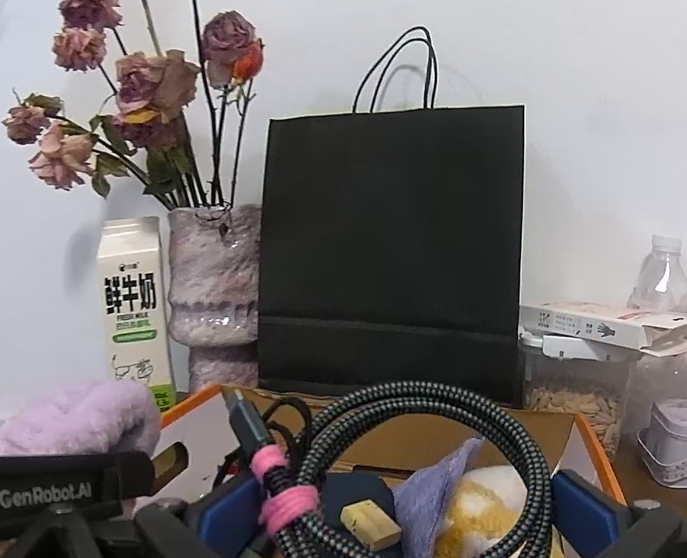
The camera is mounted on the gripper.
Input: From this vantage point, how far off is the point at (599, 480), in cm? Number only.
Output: 26.4
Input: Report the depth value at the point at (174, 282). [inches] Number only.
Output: 20.6
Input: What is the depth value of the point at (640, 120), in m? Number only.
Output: 0.453
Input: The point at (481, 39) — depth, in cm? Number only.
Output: 50.7
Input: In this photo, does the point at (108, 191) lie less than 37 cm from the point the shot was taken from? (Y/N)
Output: N
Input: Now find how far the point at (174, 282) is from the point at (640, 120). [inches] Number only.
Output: 21.3
